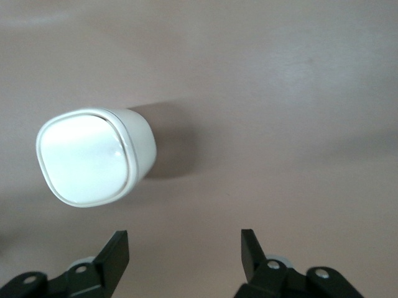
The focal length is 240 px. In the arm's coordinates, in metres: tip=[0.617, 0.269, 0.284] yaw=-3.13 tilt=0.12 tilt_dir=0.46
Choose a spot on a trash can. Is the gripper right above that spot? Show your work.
Trash can: pixel (91, 158)
Going straight down, the gripper lands at: (214, 150)
Gap right in the picture ~ -0.152 m
Gap up in the picture ~ 0.015 m, after correcting for the viewing angle (in raw pixels, the point is below the landing spot)
Picture right, in the arm's axes = (cos(yaw), sin(yaw)) = (cos(-3.13), sin(-3.13)) = (-1.000, -0.012)
Picture up, in the arm's axes = (-sin(yaw), cos(yaw)) = (0.012, -1.000)
Move = gap right * picture right + gap up * picture up = -0.152 * (-1.000, -0.012) + 0.015 * (0.012, -1.000) = (0.152, -0.013) m
New position = tip + move = (0.617, 0.269) + (0.152, -0.013) = (0.769, 0.256) m
Length of the move = sqrt(0.152**2 + (-0.013)**2) = 0.153 m
Lined up (within 0.02 m)? 0.153 >= 0.02, so no
